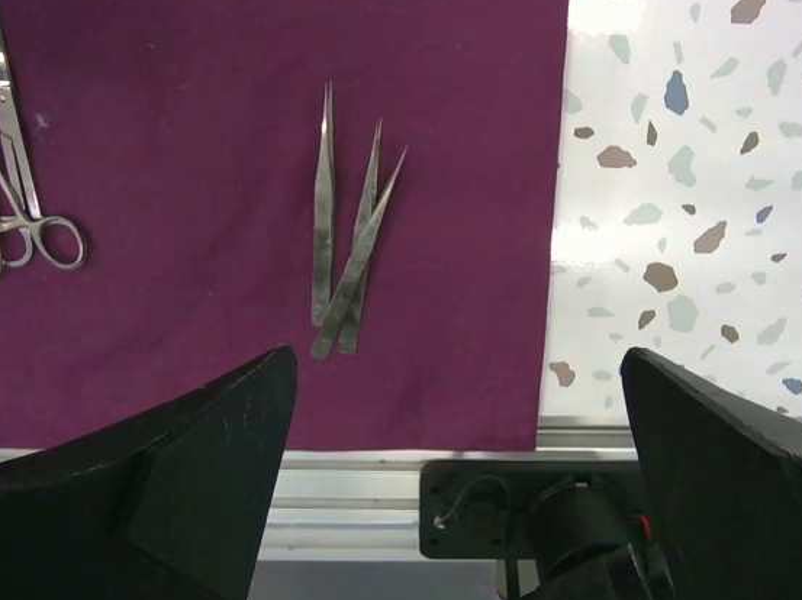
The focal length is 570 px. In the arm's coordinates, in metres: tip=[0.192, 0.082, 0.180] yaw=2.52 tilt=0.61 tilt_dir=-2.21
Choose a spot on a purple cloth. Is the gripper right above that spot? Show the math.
Purple cloth: at (177, 58)
Spot straight below the gripper: (457, 243)
Error right in the picture ≈ -0.139 m
Error up in the picture ≈ 0.094 m
Picture right, in the arm's axes = (cos(yaw), sin(yaw)) = (cos(2.52), sin(2.52)) = (-0.813, 0.582)
Picture up, in the arm's axes = (-sin(yaw), cos(yaw)) = (-0.582, -0.813)
Move = error right × picture right + error up × picture up = -0.139 × (-0.813, 0.582) + 0.094 × (-0.582, -0.813) = (0.058, -0.157) m
Target = tip + move = (0.192, 0.082) + (0.058, -0.157) = (0.250, -0.075) m
Length of the move = √(0.058² + (-0.157)²) = 0.167 m
Lined up (within 0.02 m)? 0.167 ≥ 0.02, so no
